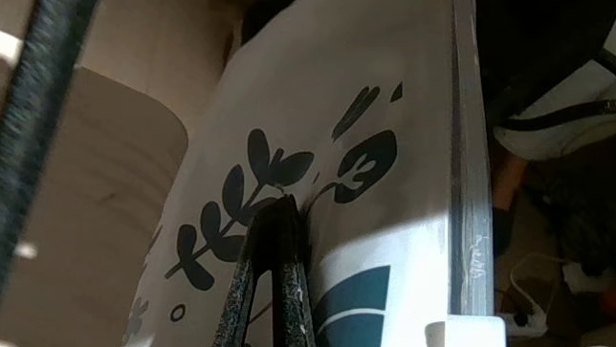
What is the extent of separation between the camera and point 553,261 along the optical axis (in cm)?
172.0

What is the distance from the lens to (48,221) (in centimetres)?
26.6

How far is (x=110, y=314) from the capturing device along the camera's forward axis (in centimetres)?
26.2

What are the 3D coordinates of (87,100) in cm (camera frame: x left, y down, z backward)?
(11.1, -3.6, -30.9)

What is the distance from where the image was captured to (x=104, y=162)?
298 mm

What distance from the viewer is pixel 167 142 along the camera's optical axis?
0.33m

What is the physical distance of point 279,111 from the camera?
13.3 centimetres

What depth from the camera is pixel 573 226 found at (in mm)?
1786

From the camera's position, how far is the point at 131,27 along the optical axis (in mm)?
1306

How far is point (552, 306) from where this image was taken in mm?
1623
